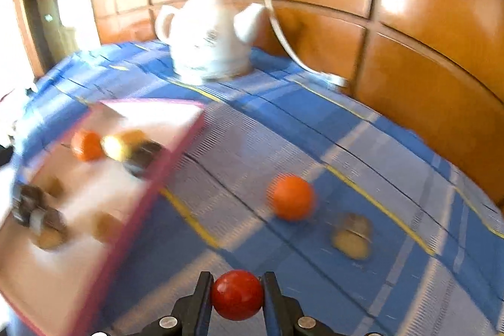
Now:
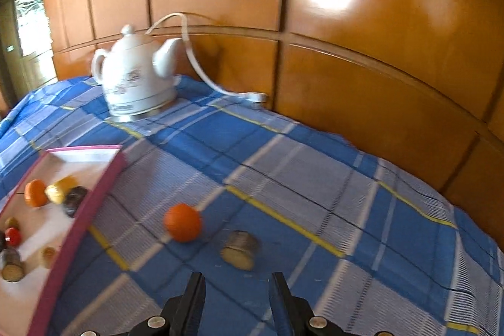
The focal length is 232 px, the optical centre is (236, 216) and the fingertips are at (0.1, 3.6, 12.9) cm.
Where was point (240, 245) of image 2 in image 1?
[361, 230]
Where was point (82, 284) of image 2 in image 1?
[151, 260]
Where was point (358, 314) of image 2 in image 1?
[444, 314]
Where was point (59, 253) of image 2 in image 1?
[120, 219]
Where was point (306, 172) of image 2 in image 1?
[395, 164]
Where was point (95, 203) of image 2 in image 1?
[170, 163]
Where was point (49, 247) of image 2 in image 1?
[105, 210]
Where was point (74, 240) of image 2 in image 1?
[142, 204]
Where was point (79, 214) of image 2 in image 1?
[150, 173]
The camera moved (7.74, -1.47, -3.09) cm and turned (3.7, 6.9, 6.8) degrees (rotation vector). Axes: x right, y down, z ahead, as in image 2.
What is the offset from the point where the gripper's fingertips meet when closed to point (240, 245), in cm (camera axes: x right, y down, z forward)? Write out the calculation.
Match in image 1: (361, 230)
Lens distortion: too large to triangulate
Depth ≈ 21.2 cm
Right of the camera = (x - centre x) × depth / focal length = (240 - 236) × 21.2 / 232 = 0.4 cm
Down from the camera = (y - centre y) × depth / focal length = (245 - 216) × 21.2 / 232 = 2.6 cm
From the fingertips = (right, down, depth) - fingertips = (0.4, 2.6, 21.2) - (0.1, 3.6, 12.9) = (0.3, -1.0, 8.3) cm
Between the fingers? no
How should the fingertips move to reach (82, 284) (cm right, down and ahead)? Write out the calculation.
Match in image 1: (151, 260)
Lens distortion: too large to triangulate
Depth ≈ 20.1 cm
Right of the camera ≈ -16.5 cm
Down from the camera ≈ 7.3 cm
From the fingertips = (right, down, depth) - fingertips = (-16.5, 7.3, 20.1) - (0.1, 3.6, 12.9) = (-16.6, 3.7, 7.2) cm
Between the fingers? no
